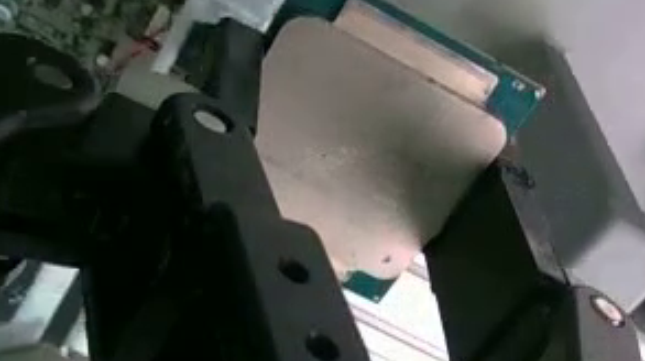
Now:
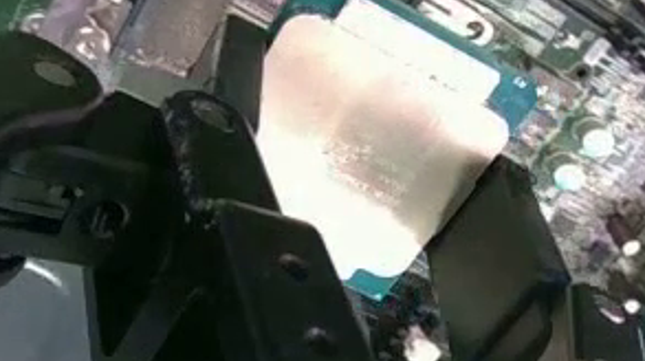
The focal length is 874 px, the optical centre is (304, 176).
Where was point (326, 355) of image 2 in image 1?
on the gripper
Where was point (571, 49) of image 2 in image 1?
out of view
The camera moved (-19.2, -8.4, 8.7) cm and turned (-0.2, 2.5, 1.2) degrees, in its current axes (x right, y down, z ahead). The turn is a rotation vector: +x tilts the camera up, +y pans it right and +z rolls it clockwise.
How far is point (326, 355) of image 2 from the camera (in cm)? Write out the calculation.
In image 1: it moves with the camera, so can't triangulate
Depth by eye ≈ 7.9 cm
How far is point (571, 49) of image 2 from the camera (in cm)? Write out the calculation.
In image 1: out of view, so can't triangulate
Depth by eye ≈ 22.6 cm
